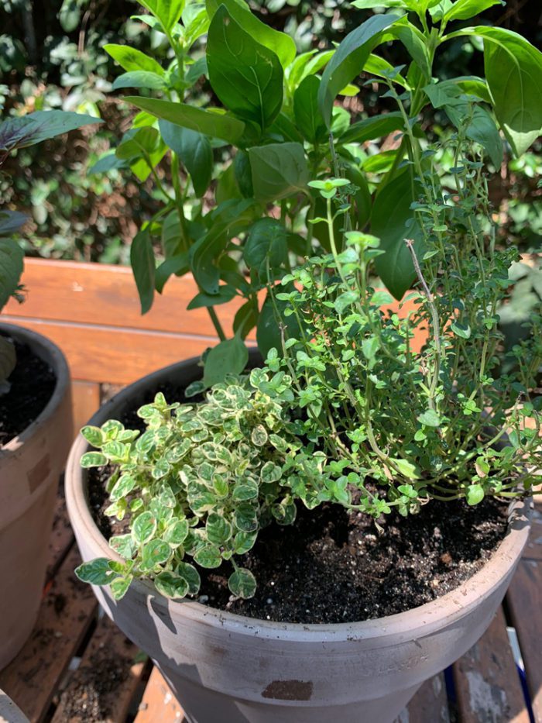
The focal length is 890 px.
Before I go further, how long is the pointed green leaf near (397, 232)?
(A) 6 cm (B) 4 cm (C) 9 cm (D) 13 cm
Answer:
C
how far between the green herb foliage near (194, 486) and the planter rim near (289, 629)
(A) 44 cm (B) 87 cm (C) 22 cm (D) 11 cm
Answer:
D
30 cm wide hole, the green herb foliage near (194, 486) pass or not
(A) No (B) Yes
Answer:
B
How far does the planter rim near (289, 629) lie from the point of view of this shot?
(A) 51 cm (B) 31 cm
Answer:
A
